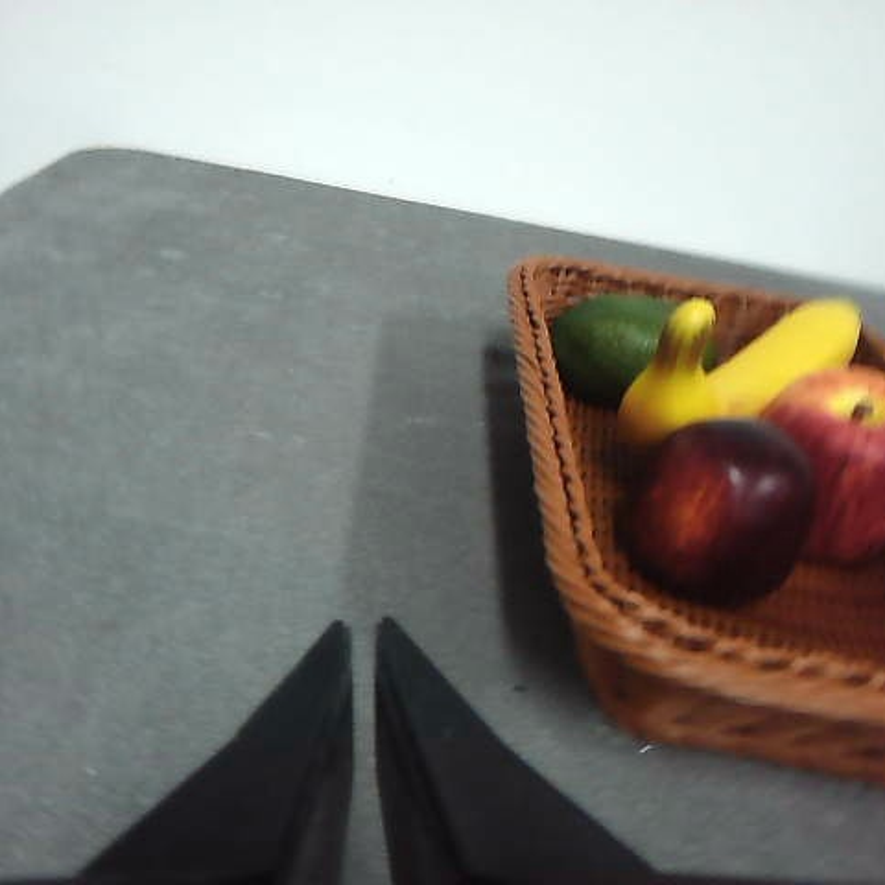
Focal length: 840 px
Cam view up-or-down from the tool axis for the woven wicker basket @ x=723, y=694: Down.
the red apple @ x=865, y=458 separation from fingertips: 259mm.
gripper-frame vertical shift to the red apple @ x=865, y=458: Down by 41mm.
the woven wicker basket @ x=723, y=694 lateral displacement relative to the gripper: Right by 91mm.
